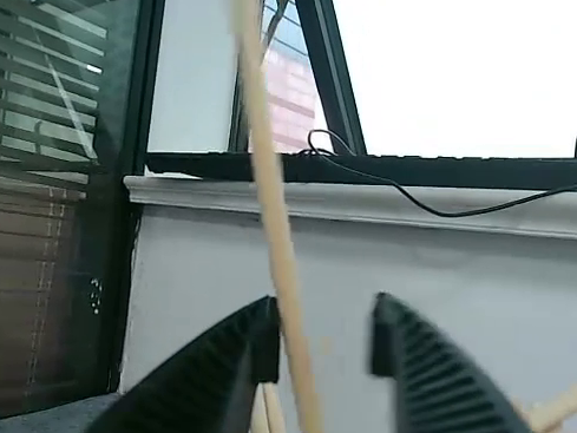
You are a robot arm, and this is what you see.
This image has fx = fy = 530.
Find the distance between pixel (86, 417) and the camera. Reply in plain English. Depth: 617 millimeters.
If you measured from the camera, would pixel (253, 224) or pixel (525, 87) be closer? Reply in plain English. Pixel (253, 224), I think.
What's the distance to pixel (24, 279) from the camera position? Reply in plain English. It's 614 millimeters away.
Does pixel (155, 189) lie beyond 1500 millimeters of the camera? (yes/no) no
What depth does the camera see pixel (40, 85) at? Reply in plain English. It's roughly 622 millimeters from the lens.
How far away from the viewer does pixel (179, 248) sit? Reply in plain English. I'd say 632 millimeters.
